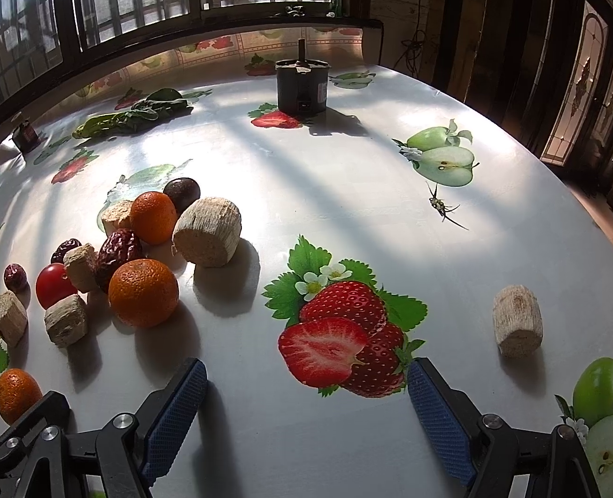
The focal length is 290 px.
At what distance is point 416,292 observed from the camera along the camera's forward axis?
14.2 centimetres

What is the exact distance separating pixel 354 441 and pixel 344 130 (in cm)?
26.8

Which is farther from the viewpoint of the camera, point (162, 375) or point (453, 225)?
point (453, 225)

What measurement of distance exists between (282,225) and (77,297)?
12.9 cm

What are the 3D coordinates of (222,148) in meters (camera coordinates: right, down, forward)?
(-0.077, -0.095, 0.249)

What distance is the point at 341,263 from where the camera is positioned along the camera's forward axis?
155 mm

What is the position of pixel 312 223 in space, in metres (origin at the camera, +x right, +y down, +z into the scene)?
(0.003, -0.015, 0.177)

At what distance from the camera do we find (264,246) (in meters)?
0.164

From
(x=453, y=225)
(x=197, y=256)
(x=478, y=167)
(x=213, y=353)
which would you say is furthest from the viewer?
(x=478, y=167)

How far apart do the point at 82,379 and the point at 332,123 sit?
0.307 m

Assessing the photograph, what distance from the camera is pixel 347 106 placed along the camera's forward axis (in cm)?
32.9

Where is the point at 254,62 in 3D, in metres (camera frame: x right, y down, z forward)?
(-0.099, -0.369, 0.474)

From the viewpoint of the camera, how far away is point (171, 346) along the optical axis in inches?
4.76

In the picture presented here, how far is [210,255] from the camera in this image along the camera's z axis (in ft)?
0.464

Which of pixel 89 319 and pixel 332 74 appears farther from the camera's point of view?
pixel 332 74

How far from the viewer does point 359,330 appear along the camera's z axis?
0.128m

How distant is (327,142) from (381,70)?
0.280 m

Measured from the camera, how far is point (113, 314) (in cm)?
13.2

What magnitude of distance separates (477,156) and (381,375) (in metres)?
0.209

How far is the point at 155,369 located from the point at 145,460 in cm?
6.7

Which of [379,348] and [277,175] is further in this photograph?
[277,175]

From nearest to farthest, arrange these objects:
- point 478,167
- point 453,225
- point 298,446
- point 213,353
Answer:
1. point 298,446
2. point 213,353
3. point 453,225
4. point 478,167

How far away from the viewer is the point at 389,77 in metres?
0.375
